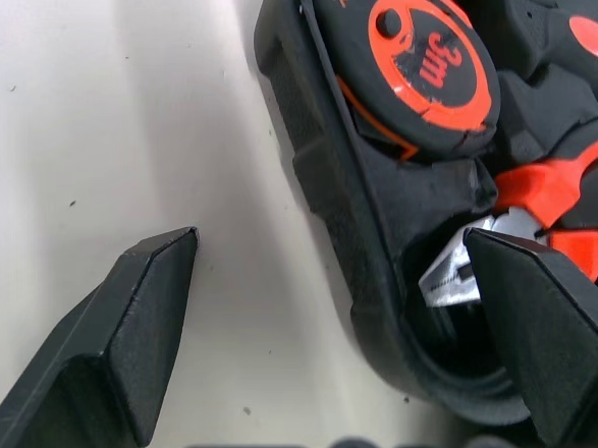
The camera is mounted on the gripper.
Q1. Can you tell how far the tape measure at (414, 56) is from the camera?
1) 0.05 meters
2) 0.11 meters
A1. 2) 0.11 meters

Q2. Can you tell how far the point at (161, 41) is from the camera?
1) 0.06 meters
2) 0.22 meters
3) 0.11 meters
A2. 3) 0.11 meters

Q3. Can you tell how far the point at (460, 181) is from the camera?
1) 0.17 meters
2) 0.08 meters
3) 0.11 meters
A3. 3) 0.11 meters

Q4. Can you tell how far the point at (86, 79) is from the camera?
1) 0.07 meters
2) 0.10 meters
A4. 2) 0.10 meters

